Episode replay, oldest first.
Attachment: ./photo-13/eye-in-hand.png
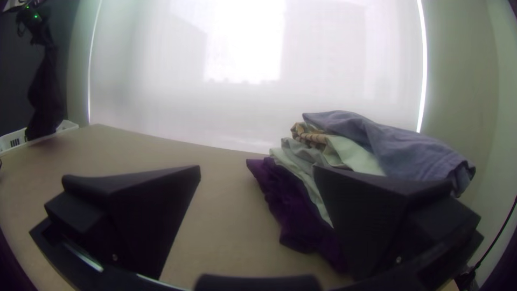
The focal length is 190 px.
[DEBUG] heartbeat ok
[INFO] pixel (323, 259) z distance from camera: 18.6 centimetres
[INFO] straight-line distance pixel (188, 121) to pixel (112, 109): 55.0 centimetres
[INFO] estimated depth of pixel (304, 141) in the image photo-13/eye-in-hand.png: 30.1 centimetres
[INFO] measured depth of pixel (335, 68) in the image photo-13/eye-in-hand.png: 60.0 centimetres
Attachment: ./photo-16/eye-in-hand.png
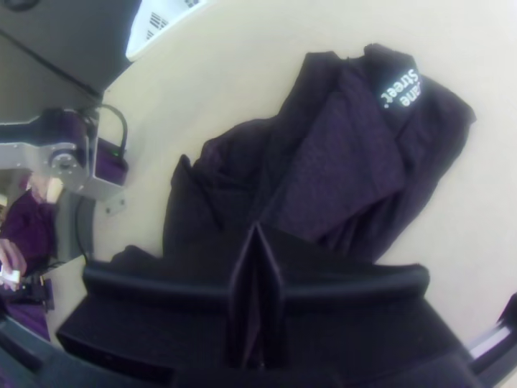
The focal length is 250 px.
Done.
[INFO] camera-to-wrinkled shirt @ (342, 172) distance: 15.7 centimetres
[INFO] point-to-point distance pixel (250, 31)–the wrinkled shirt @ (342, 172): 23.7 centimetres
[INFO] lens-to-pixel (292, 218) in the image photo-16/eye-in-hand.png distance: 15.9 centimetres
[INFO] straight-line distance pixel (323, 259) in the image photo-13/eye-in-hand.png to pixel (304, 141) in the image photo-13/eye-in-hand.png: 19.2 centimetres
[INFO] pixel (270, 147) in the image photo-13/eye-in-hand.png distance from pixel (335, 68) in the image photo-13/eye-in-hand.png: 37.1 centimetres
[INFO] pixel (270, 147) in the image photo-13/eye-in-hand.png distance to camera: 68.4 centimetres
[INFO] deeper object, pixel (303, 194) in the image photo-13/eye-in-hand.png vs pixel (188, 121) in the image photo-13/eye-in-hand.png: pixel (188, 121) in the image photo-13/eye-in-hand.png
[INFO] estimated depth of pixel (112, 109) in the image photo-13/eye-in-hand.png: 80.1 centimetres
